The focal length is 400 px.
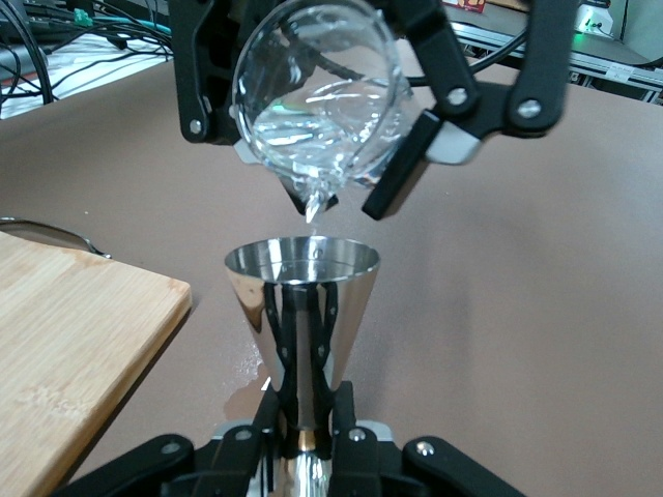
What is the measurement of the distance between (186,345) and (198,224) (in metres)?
0.122

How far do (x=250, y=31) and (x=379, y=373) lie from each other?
197 mm

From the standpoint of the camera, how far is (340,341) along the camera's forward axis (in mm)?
114

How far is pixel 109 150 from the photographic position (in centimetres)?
39.7

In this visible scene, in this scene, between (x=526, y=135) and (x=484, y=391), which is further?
(x=484, y=391)

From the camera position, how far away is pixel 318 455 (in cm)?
12.9

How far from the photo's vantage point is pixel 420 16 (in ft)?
0.437

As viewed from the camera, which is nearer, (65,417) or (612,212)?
(65,417)

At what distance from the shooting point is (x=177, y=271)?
0.286 metres

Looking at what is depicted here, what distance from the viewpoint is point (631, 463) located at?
231mm

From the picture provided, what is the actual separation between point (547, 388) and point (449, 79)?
220mm

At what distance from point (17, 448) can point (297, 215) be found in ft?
0.818

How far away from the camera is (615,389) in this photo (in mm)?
271

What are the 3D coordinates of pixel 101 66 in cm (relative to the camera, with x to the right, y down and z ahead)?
(-34.2, -27.2, 58.0)

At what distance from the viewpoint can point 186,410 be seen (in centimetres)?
21.1

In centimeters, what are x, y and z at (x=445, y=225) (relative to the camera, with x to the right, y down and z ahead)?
(10.9, -2.7, 39.5)

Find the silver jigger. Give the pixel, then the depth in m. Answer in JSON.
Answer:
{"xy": [301, 300], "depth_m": 0.102}

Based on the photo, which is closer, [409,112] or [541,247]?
[409,112]
